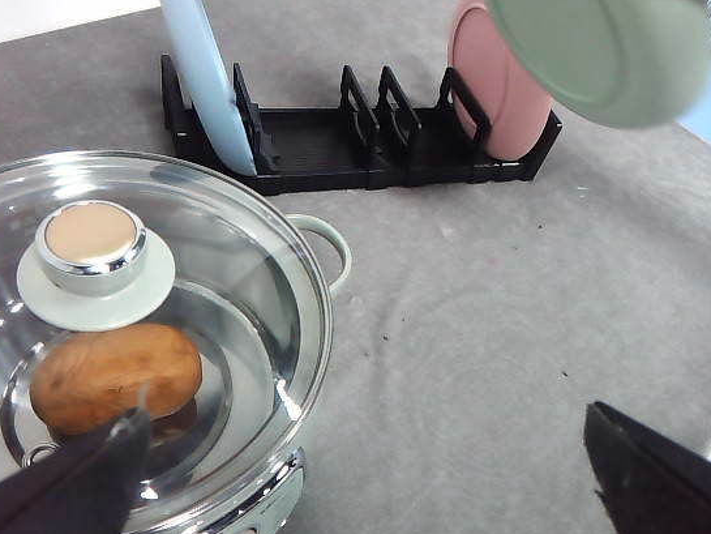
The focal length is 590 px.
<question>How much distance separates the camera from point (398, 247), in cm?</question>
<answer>about 59 cm</answer>
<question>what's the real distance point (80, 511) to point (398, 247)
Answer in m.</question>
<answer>about 0.51 m</answer>
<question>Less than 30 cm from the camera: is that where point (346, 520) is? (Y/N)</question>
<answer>N</answer>
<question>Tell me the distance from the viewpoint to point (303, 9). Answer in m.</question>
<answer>about 0.87 m</answer>
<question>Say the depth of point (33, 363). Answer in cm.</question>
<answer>about 40 cm</answer>
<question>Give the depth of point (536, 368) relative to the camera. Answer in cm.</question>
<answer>about 52 cm</answer>
